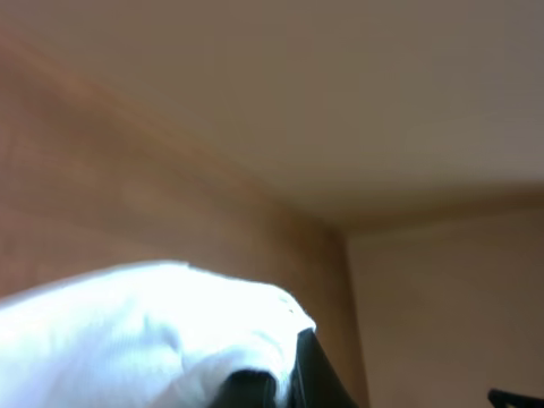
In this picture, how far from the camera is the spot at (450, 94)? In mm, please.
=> Looking through the camera, the spot at (450, 94) is about 605 millimeters away.
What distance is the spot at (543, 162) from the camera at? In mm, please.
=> The spot at (543, 162) lies at roughly 798 millimeters from the camera.
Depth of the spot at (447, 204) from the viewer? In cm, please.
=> The estimated depth of the spot at (447, 204) from the camera is 98.7 centimeters.
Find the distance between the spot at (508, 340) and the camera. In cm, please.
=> The camera is separated from the spot at (508, 340) by 90.6 centimeters.
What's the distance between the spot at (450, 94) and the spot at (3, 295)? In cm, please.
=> distance from the spot at (450, 94) to the spot at (3, 295) is roughly 67.7 centimeters
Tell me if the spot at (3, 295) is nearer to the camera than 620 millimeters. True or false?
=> true
